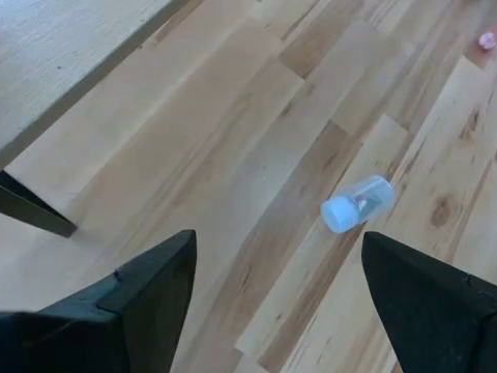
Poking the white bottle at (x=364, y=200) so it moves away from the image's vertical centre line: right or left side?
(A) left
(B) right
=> (A)
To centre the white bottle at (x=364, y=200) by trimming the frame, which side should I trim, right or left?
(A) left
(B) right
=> (A)
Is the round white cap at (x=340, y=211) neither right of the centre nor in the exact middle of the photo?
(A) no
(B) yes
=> (A)
